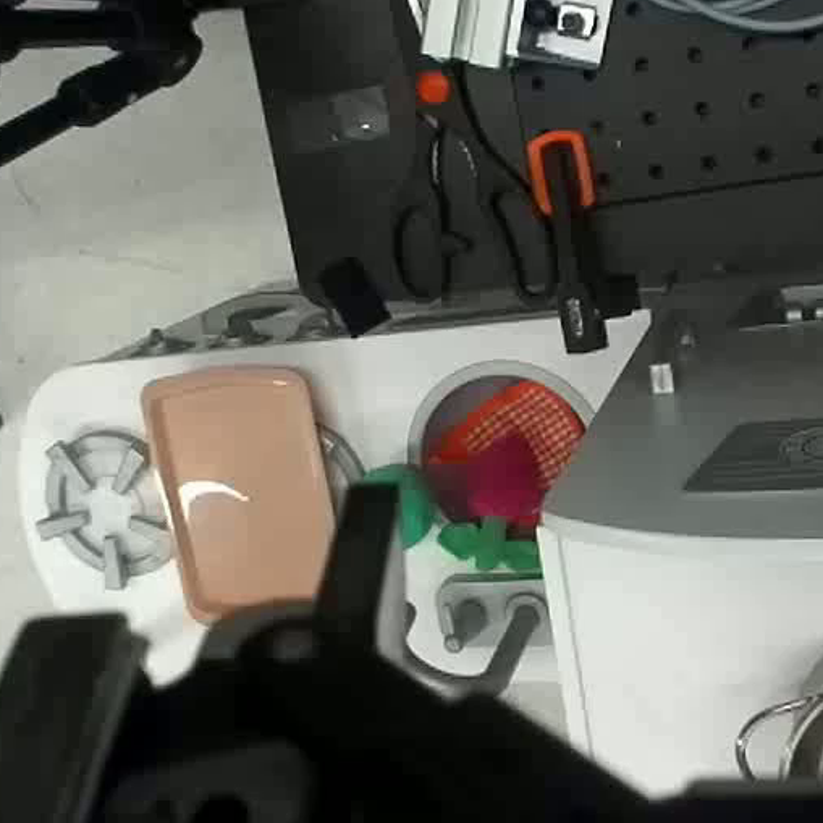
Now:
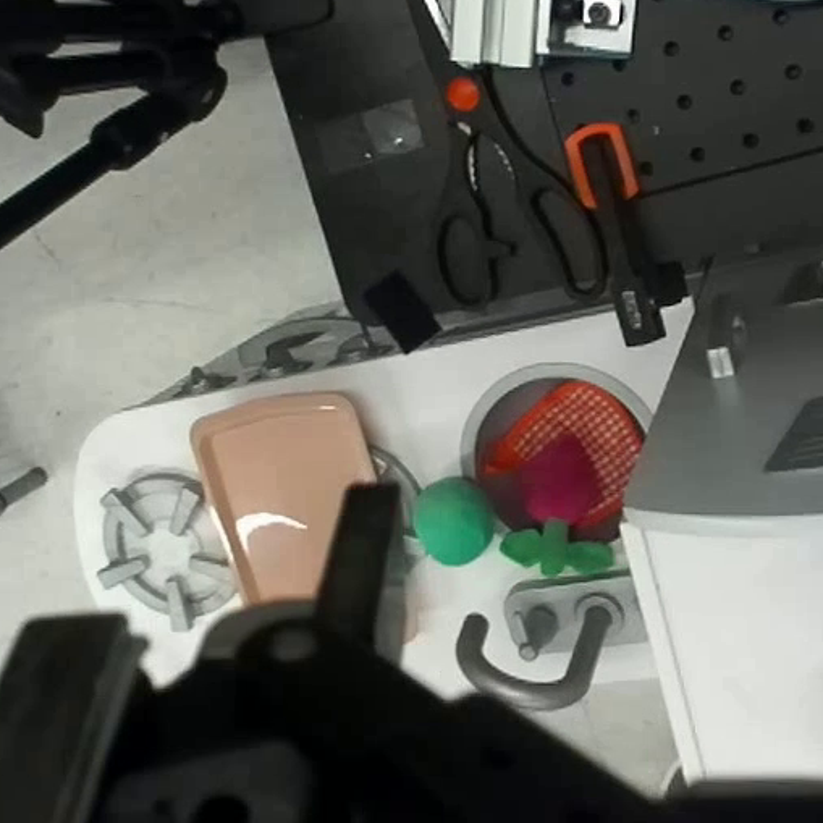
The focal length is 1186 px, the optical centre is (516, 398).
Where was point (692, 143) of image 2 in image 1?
[652, 159]
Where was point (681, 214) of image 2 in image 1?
[635, 228]
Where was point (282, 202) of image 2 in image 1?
[264, 173]
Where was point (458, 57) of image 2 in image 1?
[430, 50]
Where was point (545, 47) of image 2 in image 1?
[516, 50]
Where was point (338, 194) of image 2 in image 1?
[302, 174]
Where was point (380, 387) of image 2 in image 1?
[335, 367]
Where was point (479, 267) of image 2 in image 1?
[433, 260]
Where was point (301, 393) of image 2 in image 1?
[256, 366]
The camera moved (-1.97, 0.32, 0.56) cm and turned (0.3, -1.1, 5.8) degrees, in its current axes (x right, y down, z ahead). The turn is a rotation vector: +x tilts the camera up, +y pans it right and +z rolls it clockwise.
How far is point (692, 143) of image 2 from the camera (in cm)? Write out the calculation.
In image 1: (652, 159)
Lens distortion: small
With the camera's turn undone = (652, 159) rotated by (-0.3, 1.1, -5.8) degrees = (650, 151)
Parallax in x = 650 − 692 = -42 px
Pixels from centre = 650 − 516 = 134 px
Depth = (focal length × move right − pixels from centre × move ahead) / parallax = (1186 × (-1.97) − 134 × 0.56) / (-42) = (-2336.42 − 75.04) / (-42) = -2411.46 / (-42) = 57.4 cm
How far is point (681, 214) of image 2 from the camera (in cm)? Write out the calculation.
In image 1: (635, 228)
Lens distortion: small
With the camera's turn undone = (635, 228) rotated by (-0.3, 1.1, -5.8) degrees = (640, 222)
Parallax in x = 640 − 681 = -41 px
Pixels from centre = 640 − 516 = 124 px
Depth = (focal length × move right − pixels from centre × move ahead) / parallax = (1186 × (-1.97) − 124 × 0.56) / (-41) = (-2336.42 − 69.44) / (-41) = -2405.86 / (-41) = 58.7 cm
